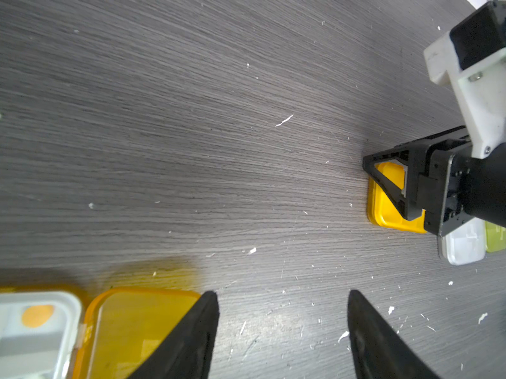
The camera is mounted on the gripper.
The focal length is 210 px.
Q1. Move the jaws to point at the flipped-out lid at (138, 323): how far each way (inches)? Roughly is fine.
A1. 3 in to the left, then 2 in down

